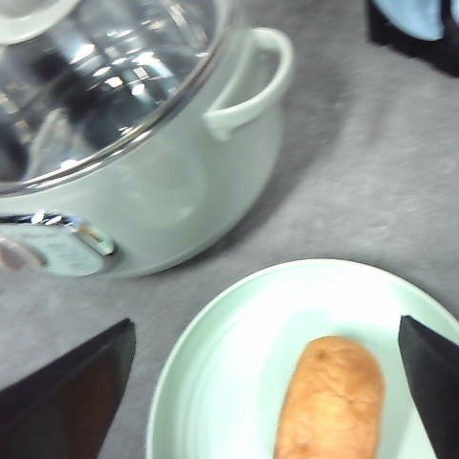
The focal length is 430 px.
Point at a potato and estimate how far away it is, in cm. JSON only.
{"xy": [331, 403], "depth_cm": 21.5}
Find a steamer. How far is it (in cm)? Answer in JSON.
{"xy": [145, 183], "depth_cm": 24.7}
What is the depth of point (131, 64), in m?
0.399
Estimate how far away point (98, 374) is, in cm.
9.9
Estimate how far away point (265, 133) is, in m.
0.300
